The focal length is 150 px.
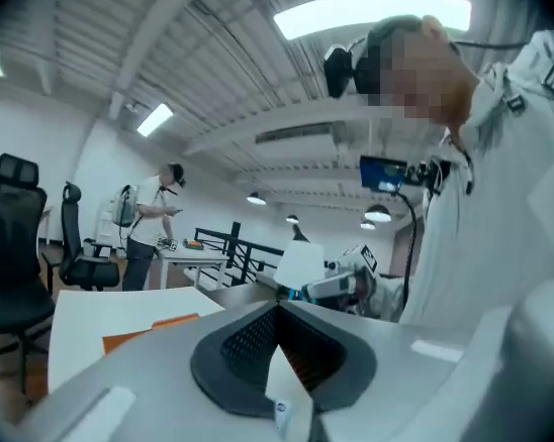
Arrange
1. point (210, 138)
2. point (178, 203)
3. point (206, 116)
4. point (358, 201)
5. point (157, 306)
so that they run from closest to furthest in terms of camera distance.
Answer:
point (157, 306) → point (206, 116) → point (210, 138) → point (178, 203) → point (358, 201)

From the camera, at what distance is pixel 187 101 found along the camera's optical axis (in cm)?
197.9

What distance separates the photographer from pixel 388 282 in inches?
10.79

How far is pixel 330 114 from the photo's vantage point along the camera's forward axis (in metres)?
1.670

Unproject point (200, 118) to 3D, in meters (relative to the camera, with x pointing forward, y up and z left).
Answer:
(2.487, 2.017, 1.449)

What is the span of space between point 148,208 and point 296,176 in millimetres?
3402

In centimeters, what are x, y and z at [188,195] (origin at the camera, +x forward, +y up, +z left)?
(375.5, 72.5, 237.7)

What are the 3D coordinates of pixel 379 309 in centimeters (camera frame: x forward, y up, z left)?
(25.9, -18.3, -21.9)

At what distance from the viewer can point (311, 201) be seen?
196.80 inches

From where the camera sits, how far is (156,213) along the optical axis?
1.161m

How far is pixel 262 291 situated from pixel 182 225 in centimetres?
361.3

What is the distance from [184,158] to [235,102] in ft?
7.746

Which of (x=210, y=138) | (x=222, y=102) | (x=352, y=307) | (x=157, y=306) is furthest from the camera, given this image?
(x=210, y=138)

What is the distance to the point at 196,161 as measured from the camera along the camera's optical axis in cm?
387.0

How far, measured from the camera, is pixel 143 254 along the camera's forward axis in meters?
1.068

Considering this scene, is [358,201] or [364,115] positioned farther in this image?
[358,201]

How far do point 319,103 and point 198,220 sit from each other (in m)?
3.899

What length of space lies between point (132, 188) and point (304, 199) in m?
4.607

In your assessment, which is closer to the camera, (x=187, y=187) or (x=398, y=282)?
(x=398, y=282)

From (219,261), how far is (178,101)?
2741 millimetres

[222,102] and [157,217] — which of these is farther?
[222,102]

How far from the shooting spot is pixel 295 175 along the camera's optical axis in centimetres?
389.6

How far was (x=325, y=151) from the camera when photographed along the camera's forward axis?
8.273 feet
